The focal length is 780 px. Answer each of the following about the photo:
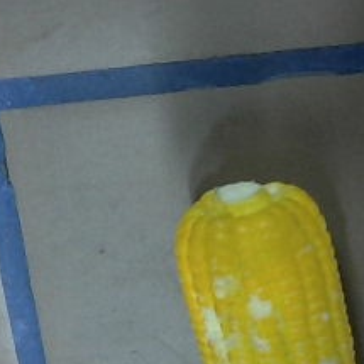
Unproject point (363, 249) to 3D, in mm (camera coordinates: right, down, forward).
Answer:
(64, 24, 271)

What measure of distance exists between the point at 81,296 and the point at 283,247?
8.7 cm

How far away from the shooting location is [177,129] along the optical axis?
0.265m

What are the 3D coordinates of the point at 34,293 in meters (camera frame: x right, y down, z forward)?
(-0.051, 0.039, 0.283)

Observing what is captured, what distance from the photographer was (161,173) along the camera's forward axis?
0.270 m

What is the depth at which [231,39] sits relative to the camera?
25.7 cm

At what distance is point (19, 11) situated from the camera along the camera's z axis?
26.0 centimetres

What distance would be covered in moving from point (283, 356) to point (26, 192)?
0.344 feet

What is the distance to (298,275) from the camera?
0.750 feet

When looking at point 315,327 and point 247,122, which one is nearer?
point 315,327

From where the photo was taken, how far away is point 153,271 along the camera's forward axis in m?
0.279

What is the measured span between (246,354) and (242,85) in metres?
0.088

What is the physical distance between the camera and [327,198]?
0.268m

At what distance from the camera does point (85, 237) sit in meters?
0.277

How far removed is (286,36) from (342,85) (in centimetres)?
2.5

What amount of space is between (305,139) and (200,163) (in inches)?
1.44

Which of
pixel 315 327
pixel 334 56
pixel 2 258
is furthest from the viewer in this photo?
pixel 2 258

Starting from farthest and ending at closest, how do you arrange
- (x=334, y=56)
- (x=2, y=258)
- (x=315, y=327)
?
(x=2, y=258)
(x=334, y=56)
(x=315, y=327)

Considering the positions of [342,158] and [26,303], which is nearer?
[342,158]

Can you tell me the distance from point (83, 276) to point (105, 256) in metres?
0.011

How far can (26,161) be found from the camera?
0.892 ft

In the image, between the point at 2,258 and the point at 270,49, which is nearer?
the point at 270,49

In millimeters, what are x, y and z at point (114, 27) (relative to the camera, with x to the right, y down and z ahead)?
(-22, -50, 259)
